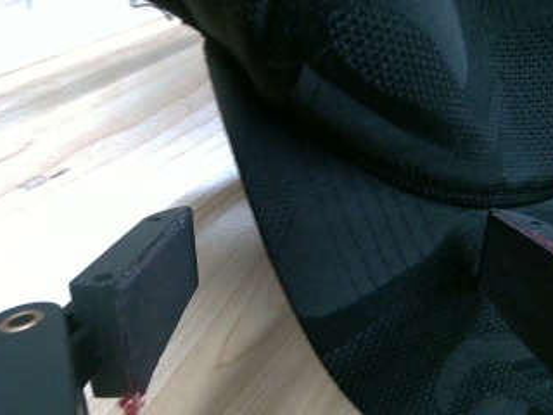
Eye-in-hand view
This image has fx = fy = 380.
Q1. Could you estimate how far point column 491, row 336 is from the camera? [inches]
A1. The camera is 4.6 inches from point column 491, row 336.

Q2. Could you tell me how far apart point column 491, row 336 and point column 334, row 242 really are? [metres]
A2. Best guess: 0.060 metres.

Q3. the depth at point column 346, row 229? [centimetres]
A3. Maybe 12.1 centimetres.

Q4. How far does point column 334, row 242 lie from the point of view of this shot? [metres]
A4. That's 0.121 metres.

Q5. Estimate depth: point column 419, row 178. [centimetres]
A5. Its depth is about 11.6 centimetres.

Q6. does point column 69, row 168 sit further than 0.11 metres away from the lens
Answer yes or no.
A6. yes

